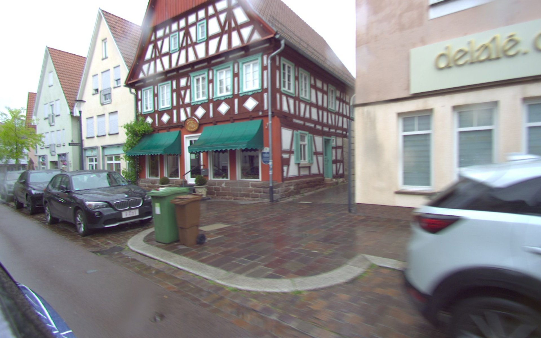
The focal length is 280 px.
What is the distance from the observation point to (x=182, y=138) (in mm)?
13553

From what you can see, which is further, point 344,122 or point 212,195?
point 344,122

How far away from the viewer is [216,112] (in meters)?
12.1

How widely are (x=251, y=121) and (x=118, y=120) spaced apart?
11.6 m

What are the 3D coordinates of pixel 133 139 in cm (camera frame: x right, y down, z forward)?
(-714, -149, 1516)

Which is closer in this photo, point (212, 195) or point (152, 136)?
point (212, 195)

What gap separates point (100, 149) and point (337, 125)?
16.0 m

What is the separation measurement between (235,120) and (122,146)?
1016cm

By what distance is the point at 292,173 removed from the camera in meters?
11.4

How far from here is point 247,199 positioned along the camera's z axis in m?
11.1

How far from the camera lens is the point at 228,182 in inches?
460

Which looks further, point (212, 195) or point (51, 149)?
point (51, 149)

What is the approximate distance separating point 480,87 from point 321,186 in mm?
8570

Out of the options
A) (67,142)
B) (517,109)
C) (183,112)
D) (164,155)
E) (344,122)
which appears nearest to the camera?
(517,109)

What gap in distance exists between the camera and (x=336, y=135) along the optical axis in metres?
15.9

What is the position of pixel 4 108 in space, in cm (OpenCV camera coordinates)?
(-1839, -409, 1977)

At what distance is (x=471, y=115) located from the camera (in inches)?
237

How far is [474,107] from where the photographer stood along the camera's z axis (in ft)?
19.6

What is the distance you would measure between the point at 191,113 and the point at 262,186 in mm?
5127

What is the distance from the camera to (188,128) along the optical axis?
516 inches

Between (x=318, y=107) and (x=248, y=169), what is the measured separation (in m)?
4.79

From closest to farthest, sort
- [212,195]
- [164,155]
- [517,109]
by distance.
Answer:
[517,109] → [212,195] → [164,155]

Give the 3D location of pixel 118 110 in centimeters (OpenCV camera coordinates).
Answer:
(-954, -360, 1817)
